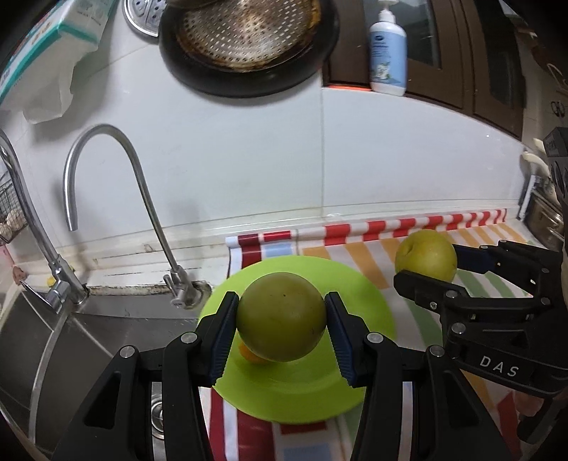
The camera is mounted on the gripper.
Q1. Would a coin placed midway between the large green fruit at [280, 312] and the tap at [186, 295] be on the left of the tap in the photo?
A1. no

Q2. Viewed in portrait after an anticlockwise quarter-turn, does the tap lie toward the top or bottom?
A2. bottom

